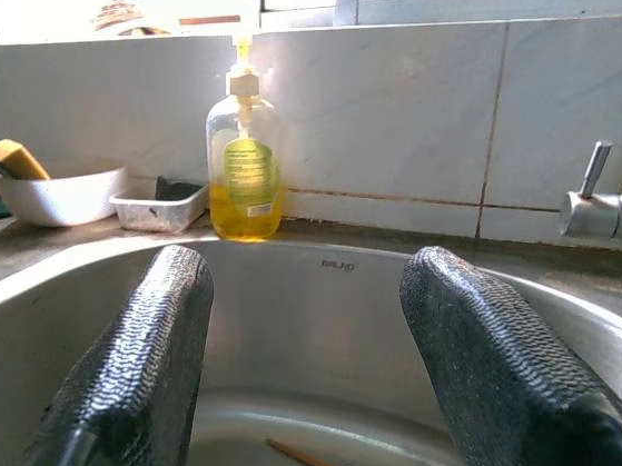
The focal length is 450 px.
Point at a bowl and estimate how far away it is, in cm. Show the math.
Pixel: (76, 195)
Edge pixels: (2, 198), (122, 190)
Size in pixels = sqrt((122 - 2)^2 + (198 - 190)^2) = 120 px
True size: about 11.5 cm
Depth = focal length * true size / size in pixels = 450 * 11.5 / 120 = 43.1 cm
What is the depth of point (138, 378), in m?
0.059
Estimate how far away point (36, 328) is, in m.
0.334
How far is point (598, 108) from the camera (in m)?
0.357
